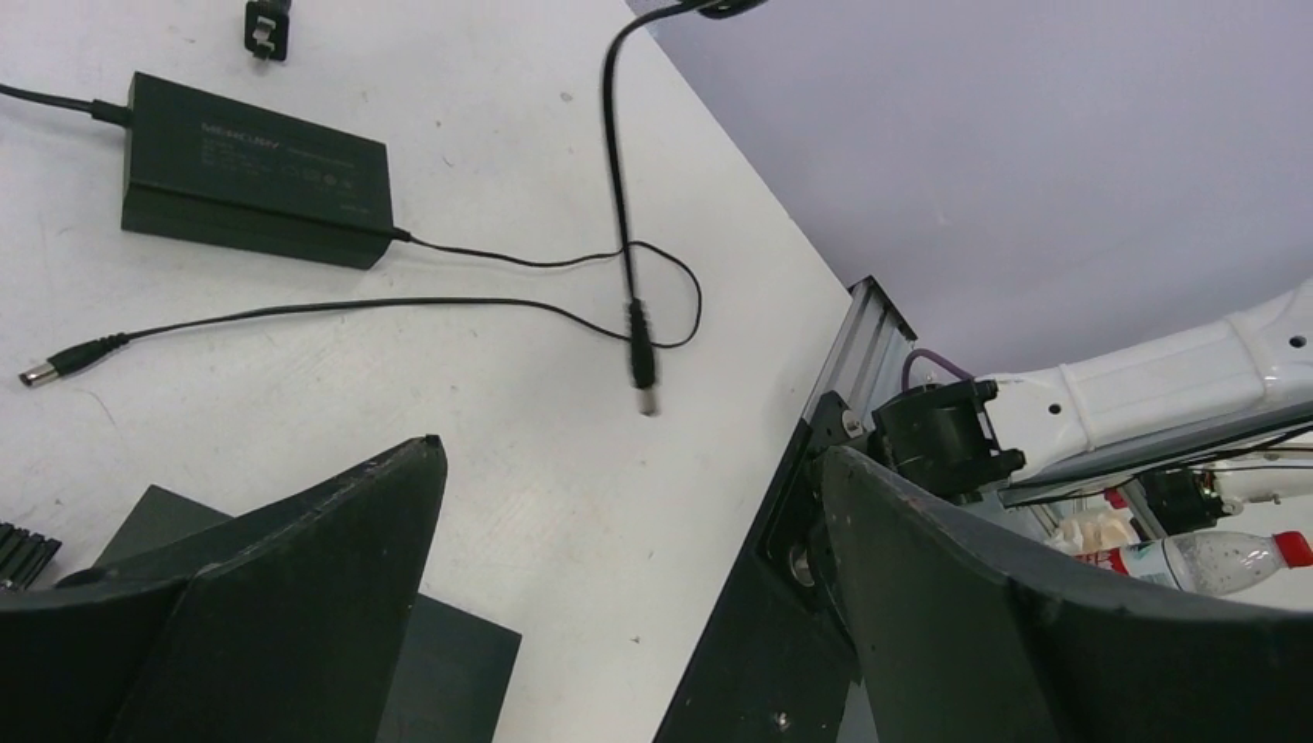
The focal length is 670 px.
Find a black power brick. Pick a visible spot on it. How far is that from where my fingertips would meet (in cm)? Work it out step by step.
Where the fingertips would meet: pixel (629, 456), depth ≈ 14.9 cm
Black power brick: pixel (248, 178), depth ≈ 28.7 cm
Ahead = object depth - fingertip depth = 28.7 - 14.9 = 13.8 cm
Right of the fingertips ≈ -17.0 cm
Down from the fingertips ≈ -10.4 cm
Distance = sqrt(ahead^2 + right^2 + down^2) = sqrt(13.8^2 + (-17.0)^2 + (-10.4)^2) = 24.2 cm
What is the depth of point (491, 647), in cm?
29.1
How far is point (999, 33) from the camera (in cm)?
56.2
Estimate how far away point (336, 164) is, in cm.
31.9
